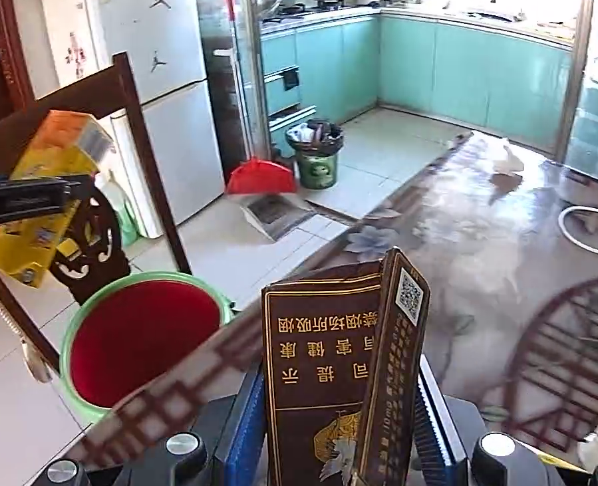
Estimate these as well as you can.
In this picture, how far from the camera is the torn brown cigarette box at <336, 385> in m? -> About 0.11 meters
What depth would a depth sensor at the camera report for the spot at <261, 0> in m? -> About 1.90 meters
closer to camera: the small kitchen bin at <316, 156> or the carton at <60, 166>? -> The carton
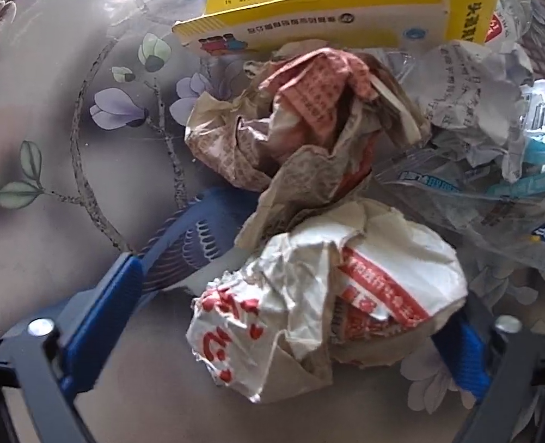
In this picture, how far from the camera is the crumpled red-and-white wrapper at <321, 300> in m? -> About 0.08 meters
What depth would a depth sensor at the camera report for the spot at <470, 331> in m? -> About 0.07 meters
closer to camera: the spot at <530, 78> or the spot at <177, 11>? -> The spot at <530, 78>
